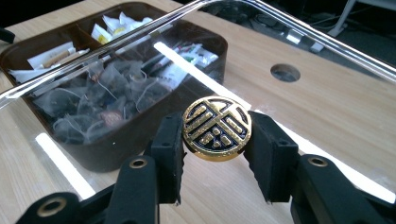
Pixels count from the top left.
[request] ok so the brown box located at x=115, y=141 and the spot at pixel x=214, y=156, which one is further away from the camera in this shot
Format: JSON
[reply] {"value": "brown box located at x=115, y=141"}
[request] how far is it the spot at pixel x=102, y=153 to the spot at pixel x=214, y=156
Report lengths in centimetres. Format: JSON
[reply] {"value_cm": 16.4}
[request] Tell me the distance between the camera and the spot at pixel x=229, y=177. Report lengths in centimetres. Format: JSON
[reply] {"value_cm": 23.7}
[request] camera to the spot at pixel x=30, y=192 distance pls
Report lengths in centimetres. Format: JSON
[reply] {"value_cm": 22.7}
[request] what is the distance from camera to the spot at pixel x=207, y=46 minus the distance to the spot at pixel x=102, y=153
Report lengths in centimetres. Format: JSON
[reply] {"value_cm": 12.4}
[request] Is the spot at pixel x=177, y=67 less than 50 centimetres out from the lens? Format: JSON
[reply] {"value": true}
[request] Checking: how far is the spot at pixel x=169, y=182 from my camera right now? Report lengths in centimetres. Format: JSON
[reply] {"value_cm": 7.3}
